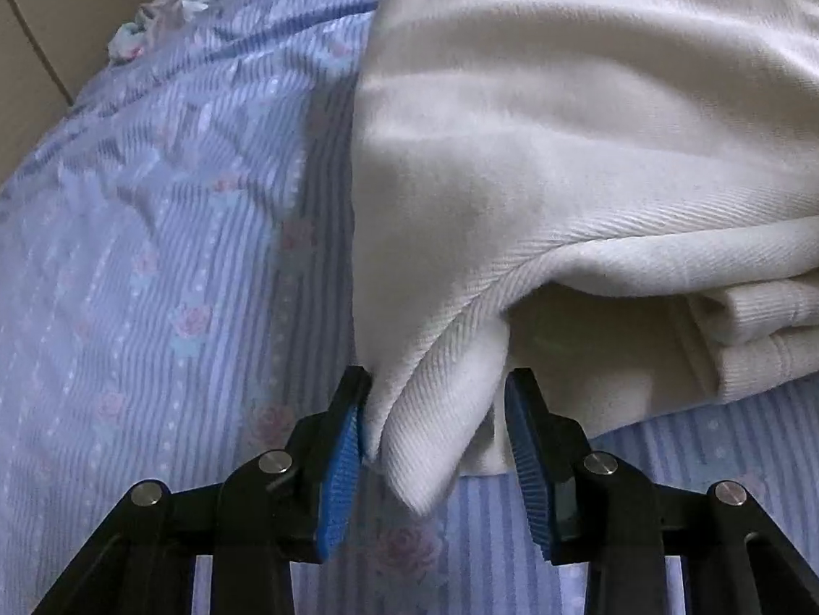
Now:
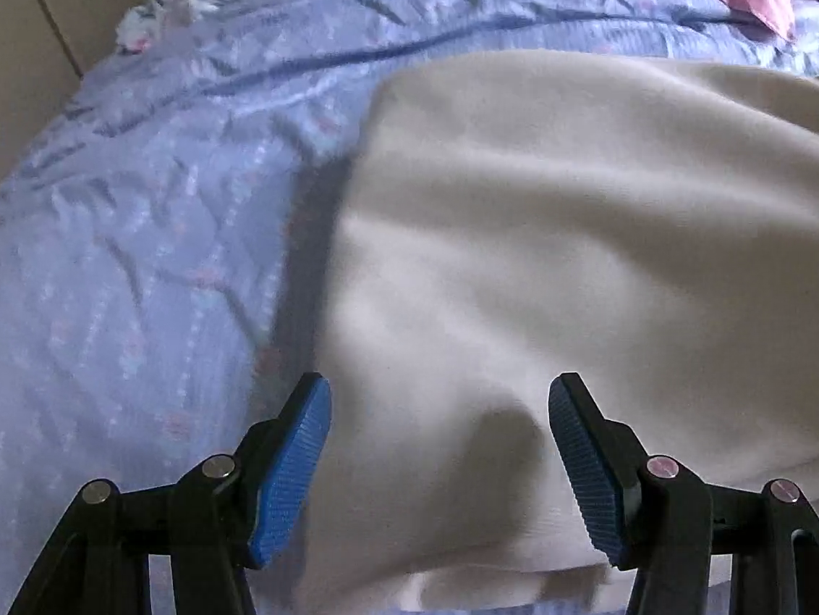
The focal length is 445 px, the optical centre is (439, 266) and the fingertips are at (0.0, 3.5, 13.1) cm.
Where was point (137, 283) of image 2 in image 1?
[149, 211]
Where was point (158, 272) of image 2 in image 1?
[172, 194]
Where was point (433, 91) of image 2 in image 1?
out of view
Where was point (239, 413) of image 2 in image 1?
[264, 291]
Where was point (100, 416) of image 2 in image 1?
[106, 341]
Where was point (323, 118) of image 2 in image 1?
[334, 46]
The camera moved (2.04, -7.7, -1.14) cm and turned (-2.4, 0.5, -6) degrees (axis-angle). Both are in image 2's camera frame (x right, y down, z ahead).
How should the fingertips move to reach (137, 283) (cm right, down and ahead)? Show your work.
Match in image 1: (149, 211)
Lens distortion: too large to triangulate
Estimated depth ~ 25.1 cm
Right of the camera ~ -20.5 cm
Down from the camera ~ 1.2 cm
From the fingertips = (right, down, depth) - fingertips = (-20.5, 1.2, 25.1) - (0.0, 3.5, 13.1) = (-20.5, -2.3, 12.0) cm
Would closing now pinch that exact spot? no
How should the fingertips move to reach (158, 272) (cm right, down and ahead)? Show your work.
Match in image 1: (172, 194)
Lens distortion: too large to triangulate
Estimated depth ~ 25.3 cm
Right of the camera ~ -18.7 cm
Down from the camera ~ 0.4 cm
From the fingertips = (right, down, depth) - fingertips = (-18.7, 0.4, 25.3) - (0.0, 3.5, 13.1) = (-18.7, -3.1, 12.2) cm
Would closing now pinch that exact spot? no
